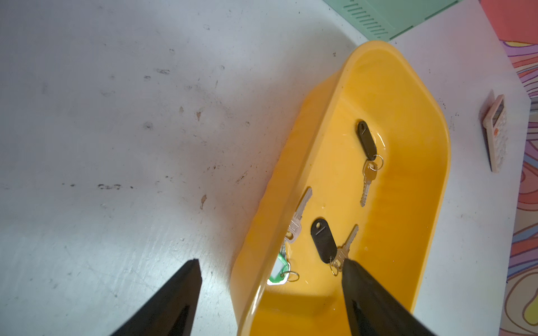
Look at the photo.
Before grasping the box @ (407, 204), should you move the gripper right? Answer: yes
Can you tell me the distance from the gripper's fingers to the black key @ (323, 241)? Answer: around 0.119 metres
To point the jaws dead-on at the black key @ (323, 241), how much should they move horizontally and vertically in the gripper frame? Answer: 0.057 metres to the right, 0.068 metres down
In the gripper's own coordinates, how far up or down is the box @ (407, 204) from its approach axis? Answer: 0.040 metres down
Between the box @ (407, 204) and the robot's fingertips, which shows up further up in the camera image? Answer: the box @ (407, 204)
